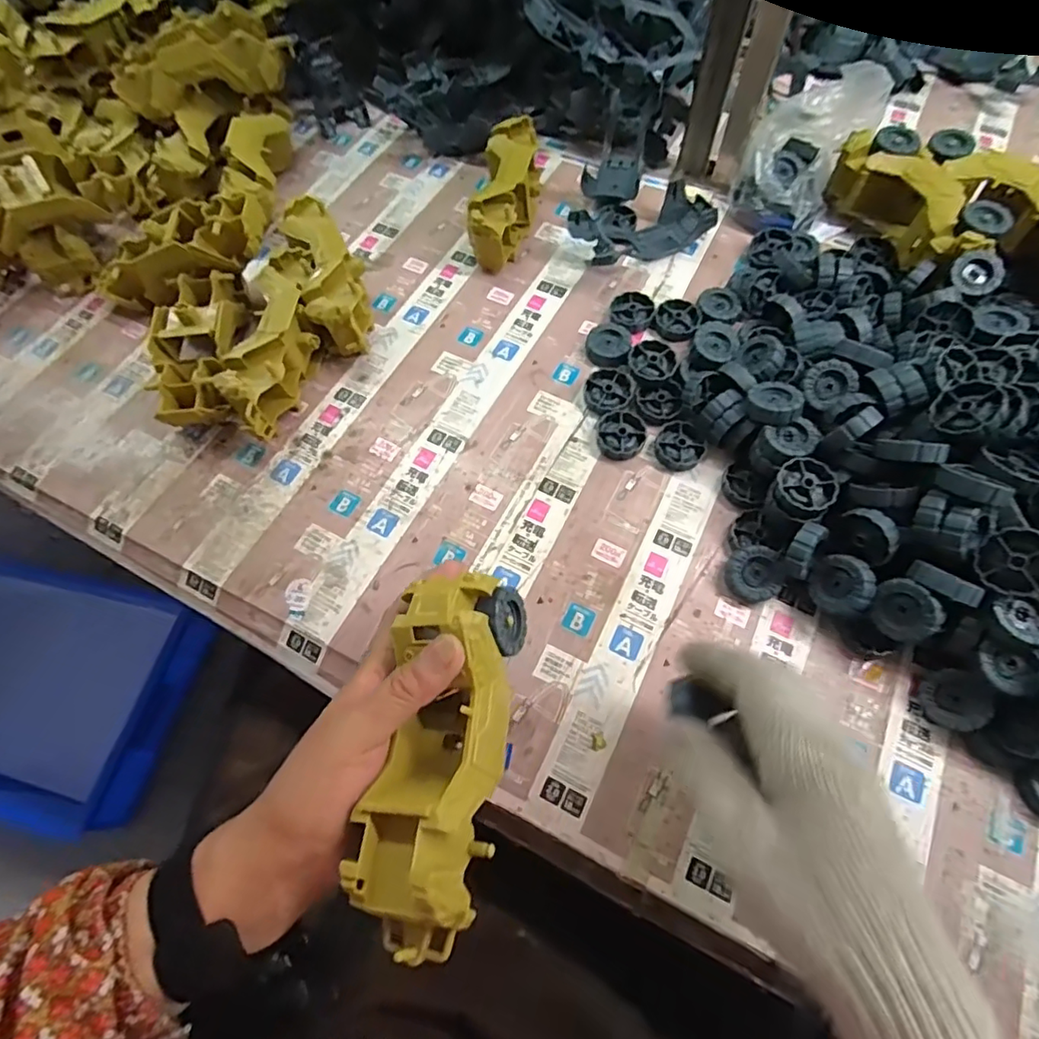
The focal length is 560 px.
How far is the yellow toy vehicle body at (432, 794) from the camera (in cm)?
28.0
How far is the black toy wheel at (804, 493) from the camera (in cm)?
38.4
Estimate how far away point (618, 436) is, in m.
0.44
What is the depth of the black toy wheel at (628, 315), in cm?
49.7
